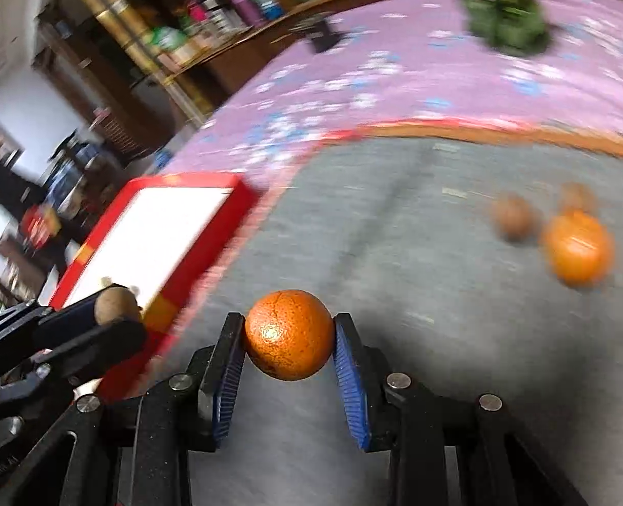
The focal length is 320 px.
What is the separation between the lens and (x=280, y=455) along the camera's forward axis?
5.24 inches

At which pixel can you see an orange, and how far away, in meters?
(289, 334), 0.102 meters

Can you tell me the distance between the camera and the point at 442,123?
206 mm

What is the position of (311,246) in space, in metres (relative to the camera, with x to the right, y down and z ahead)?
(0.000, -0.004, 0.206)

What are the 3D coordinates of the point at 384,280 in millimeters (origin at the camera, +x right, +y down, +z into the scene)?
(39, 15, 168)

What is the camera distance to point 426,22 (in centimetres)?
36.5

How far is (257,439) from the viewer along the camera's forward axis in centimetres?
14.3

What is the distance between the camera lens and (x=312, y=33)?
44.0cm

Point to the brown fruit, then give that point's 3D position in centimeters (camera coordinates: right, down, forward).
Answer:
[117,302], at (-8.5, 2.3, 11.9)

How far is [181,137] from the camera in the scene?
324.7 cm

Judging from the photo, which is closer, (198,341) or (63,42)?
(198,341)

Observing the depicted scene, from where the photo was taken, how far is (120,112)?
3009 mm

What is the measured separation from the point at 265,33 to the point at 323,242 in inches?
59.09

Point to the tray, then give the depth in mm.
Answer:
(155, 232), 323 mm

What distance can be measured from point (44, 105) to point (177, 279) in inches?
210.92

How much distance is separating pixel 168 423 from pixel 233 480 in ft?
0.361

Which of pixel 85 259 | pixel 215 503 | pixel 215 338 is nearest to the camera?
pixel 215 503

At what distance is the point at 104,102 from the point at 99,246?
12.434ft

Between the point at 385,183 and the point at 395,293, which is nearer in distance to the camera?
the point at 395,293

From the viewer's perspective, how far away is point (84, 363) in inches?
3.59
